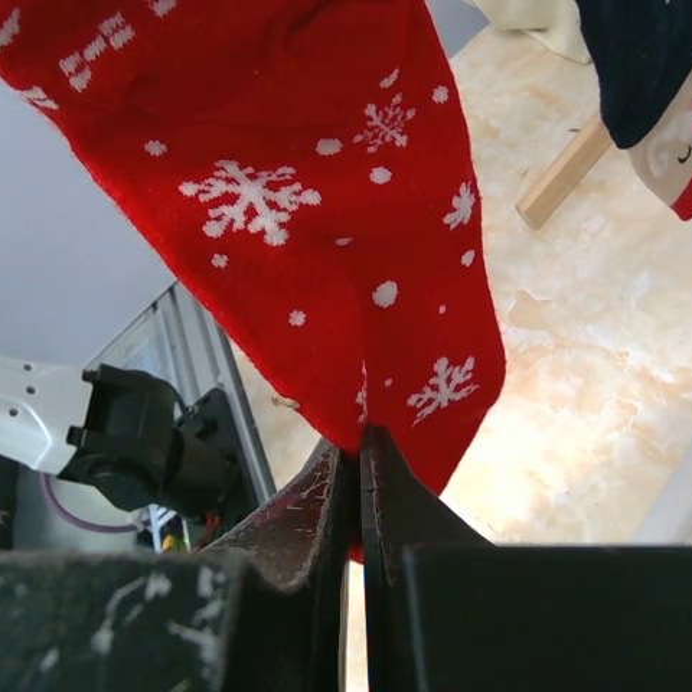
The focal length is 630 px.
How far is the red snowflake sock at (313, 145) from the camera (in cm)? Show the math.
True size ~ 7.4 cm
Opposite edges: (171, 271), (437, 36)
Size in pixels = sqrt((437 - 171)**2 + (271 - 36)**2) = 355 px
Depth = focal length * true size / size in pixels = 630 * 7.4 / 355 = 13.1 cm
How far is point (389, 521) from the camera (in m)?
0.087
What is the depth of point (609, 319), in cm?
40.8
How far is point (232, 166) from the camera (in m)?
0.119
